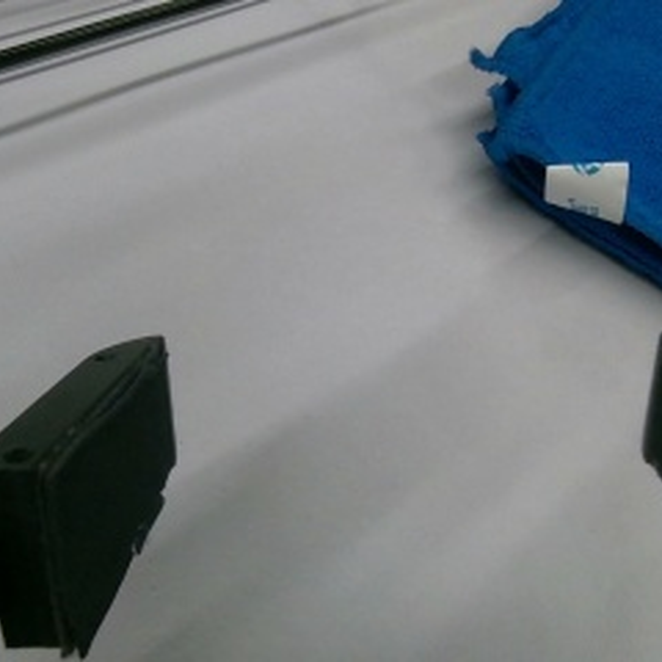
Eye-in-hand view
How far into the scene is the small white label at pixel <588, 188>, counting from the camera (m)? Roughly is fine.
0.16 meters
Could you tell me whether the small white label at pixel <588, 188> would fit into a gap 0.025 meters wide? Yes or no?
Yes
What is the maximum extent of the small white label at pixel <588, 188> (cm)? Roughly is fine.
2 centimeters
